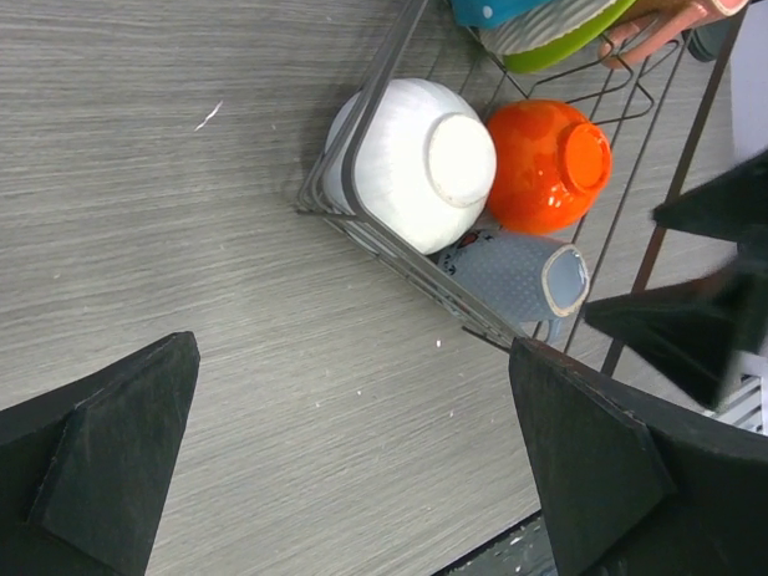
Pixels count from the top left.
(1) Along the gripper's pointing direction, would the lime-green plate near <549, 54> lie beyond a 8 inches advance? Answer yes or no.
Solution: yes
(2) How much further along its pointing direction must the tool tip go to reach the level of the pink mug? Round it. Answer in a sentence.
Solution: The pink mug is 13 inches ahead.
(3) Find the left/right offset of the lime-green plate relative to the tips of the gripper. Round it. Tell me briefly.
Solution: About 5 inches to the right, I think.
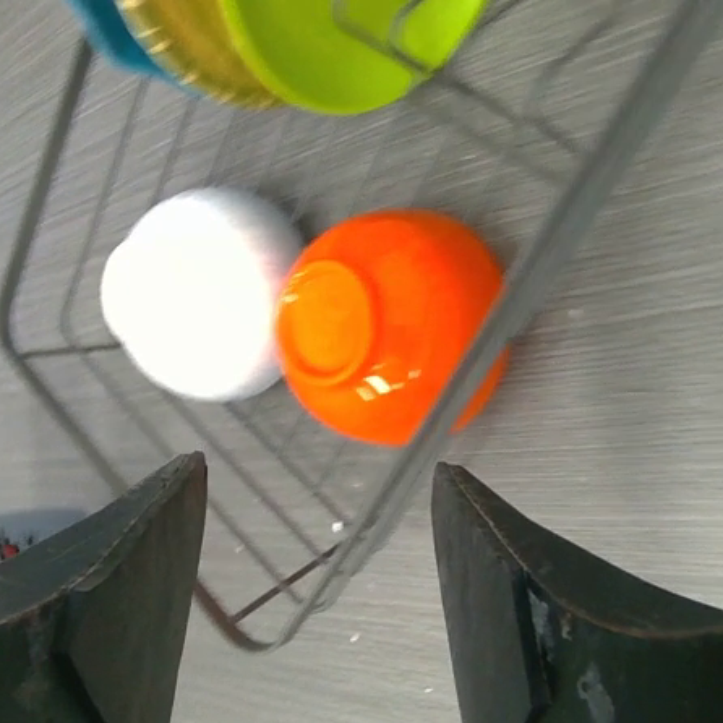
(4) Along the gripper's pointing direction, would the lime-green plate near <316, 65> lie beyond a 20 inches advance? Answer yes or no.
Solution: no
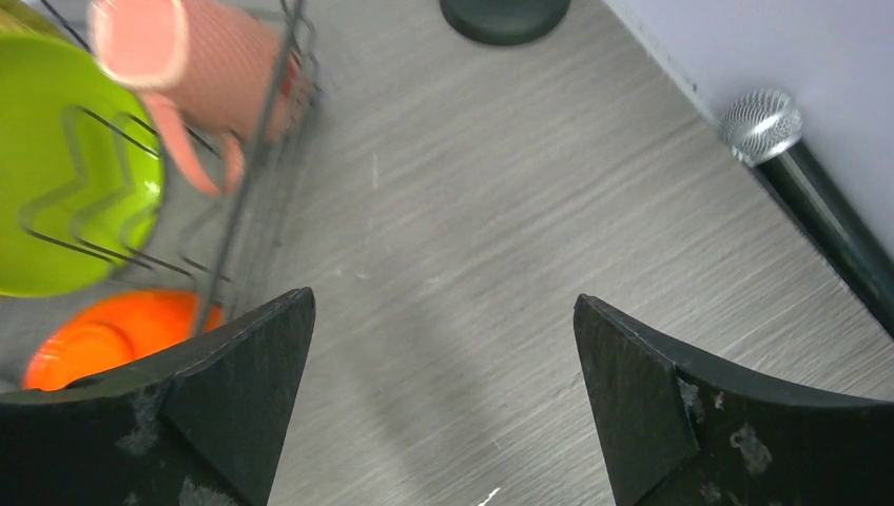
(5) Along the gripper's pointing direction, would the pink mug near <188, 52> lie beyond a 10 inches advance? Answer yes or no.
Solution: no
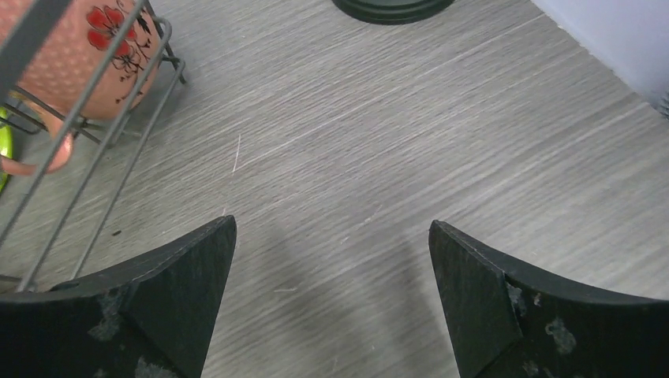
(6) Along the gripper's pointing direction, would the lime-green plate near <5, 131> lie beyond a 6.7 inches advance? Answer yes or no.
Solution: no
